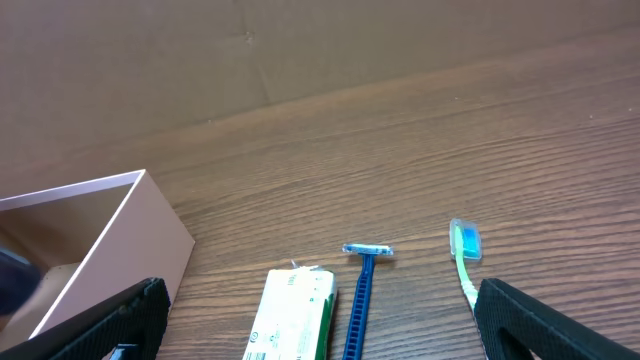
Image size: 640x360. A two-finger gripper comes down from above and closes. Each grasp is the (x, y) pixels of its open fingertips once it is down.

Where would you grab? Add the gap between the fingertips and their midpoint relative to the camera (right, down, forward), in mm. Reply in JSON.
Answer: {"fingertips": [[433, 250], [498, 254]], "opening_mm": 50, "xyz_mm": [125, 62, 273]}

